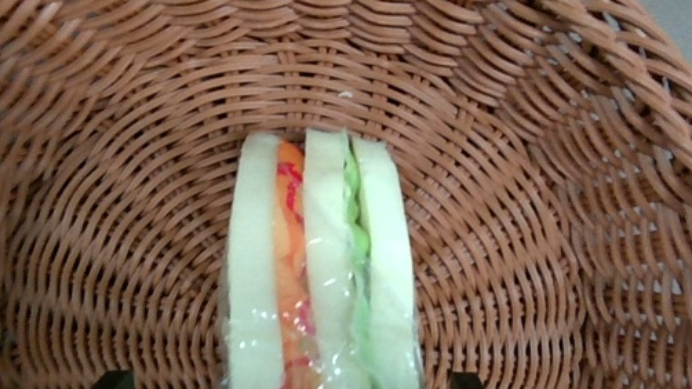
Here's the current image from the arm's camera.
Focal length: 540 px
Closer to the TCP: the round basket @ [70, 148] or the sandwich @ [320, 327]?
[A] the sandwich
[B] the round basket
=> [A] the sandwich
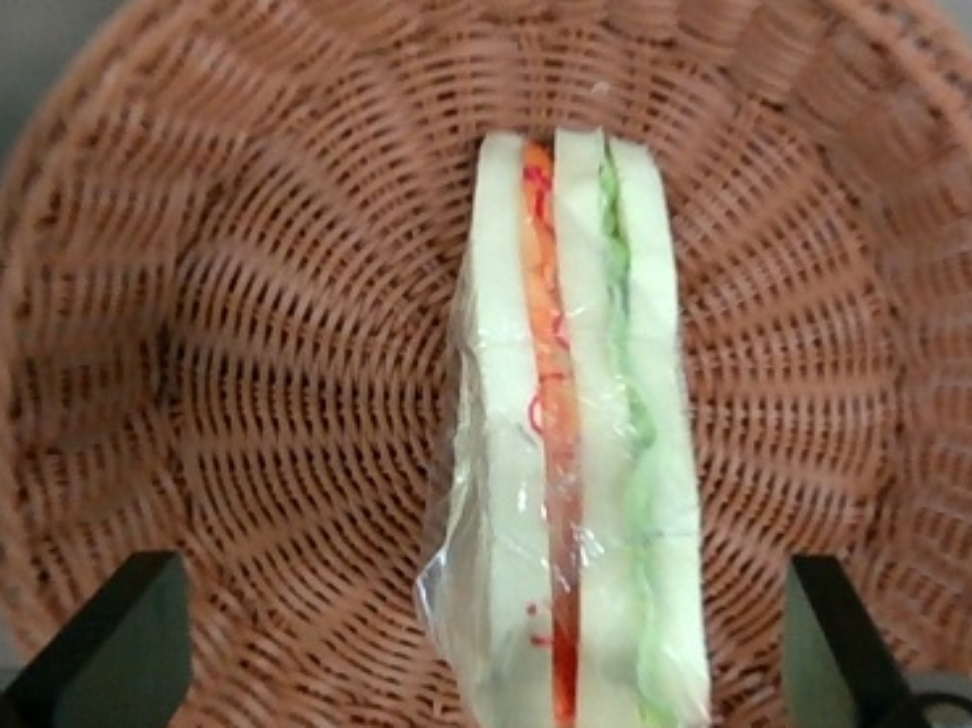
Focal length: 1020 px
Closer to the TCP: the basket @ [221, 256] or the sandwich?
[A] the sandwich
[B] the basket
=> [A] the sandwich
